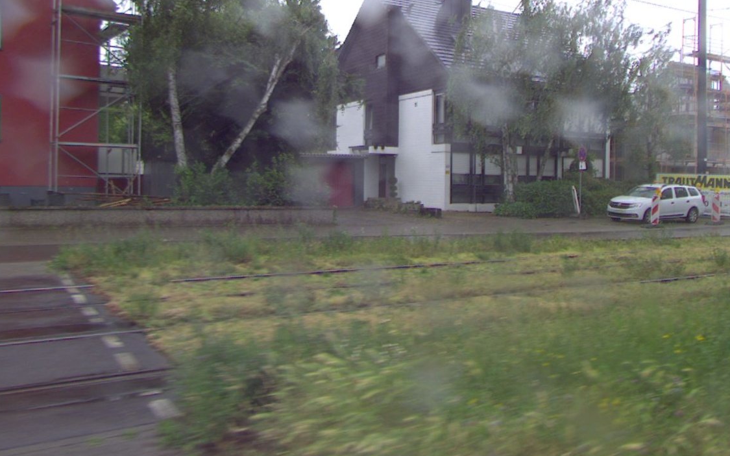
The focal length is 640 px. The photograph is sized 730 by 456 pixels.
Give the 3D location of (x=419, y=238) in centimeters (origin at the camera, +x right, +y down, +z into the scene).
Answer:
(109, 19, 1300)

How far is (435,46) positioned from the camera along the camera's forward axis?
30.6 m

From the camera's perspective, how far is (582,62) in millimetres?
25097

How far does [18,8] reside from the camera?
1895cm

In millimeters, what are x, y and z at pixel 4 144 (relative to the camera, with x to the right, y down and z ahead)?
(-11057, -2431, 19111)

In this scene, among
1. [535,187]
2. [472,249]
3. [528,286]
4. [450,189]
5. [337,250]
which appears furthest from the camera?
[450,189]

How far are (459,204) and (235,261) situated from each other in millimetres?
21928

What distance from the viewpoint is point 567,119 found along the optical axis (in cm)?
3004

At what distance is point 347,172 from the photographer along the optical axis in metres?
30.8

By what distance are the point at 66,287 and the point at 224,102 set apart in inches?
490

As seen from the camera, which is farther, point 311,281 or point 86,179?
point 86,179

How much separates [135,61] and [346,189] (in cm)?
1315

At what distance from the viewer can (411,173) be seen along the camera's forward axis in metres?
33.0

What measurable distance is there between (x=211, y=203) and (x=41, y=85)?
647 cm

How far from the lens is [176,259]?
10616mm

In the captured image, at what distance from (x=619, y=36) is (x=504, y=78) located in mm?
5365

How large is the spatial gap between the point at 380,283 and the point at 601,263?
4.29 m

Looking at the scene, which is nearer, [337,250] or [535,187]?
[337,250]

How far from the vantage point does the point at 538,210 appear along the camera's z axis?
89.1ft

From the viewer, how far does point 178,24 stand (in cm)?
1992

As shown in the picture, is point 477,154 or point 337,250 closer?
point 337,250

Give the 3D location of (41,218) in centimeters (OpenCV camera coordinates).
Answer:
(-893, -26, 1736)

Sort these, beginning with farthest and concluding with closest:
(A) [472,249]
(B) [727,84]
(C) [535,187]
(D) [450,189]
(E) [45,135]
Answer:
(B) [727,84], (D) [450,189], (C) [535,187], (E) [45,135], (A) [472,249]
